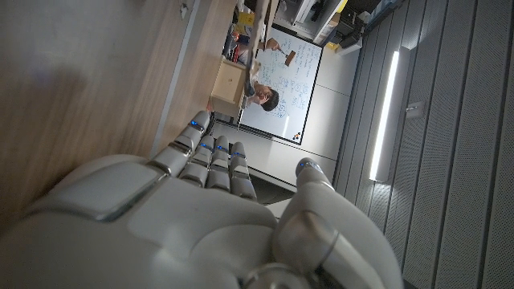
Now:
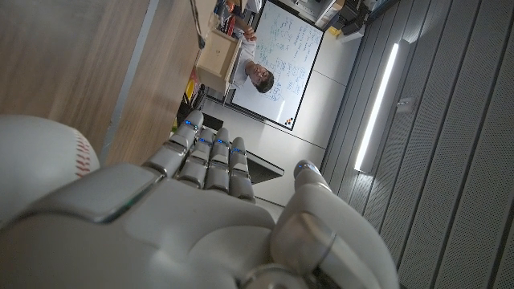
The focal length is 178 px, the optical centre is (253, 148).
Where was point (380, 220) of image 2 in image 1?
[405, 230]
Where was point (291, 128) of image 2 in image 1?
[299, 143]
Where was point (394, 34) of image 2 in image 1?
[392, 42]
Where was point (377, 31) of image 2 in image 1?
[374, 42]
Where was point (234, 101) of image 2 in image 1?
[241, 122]
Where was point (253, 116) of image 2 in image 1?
[261, 135]
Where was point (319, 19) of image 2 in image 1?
[316, 36]
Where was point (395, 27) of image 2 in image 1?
[392, 36]
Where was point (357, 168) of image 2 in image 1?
[372, 177]
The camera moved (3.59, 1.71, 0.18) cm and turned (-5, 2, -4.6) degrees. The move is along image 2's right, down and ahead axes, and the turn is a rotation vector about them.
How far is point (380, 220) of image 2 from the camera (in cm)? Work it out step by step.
Same point in image 1: (405, 230)
Lens distortion: small, but non-square pixels can throw off triangulation
Depth: about 148.1 cm
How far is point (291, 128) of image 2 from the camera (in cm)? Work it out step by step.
Same point in image 1: (299, 143)
Lens distortion: small
With the camera's turn undone = (299, 143) rotated by (5, -2, 4.6) degrees = (294, 131)
Disparity in x = 294 - 291 = 3 px, too small to triangulate
Depth: about 211.3 cm
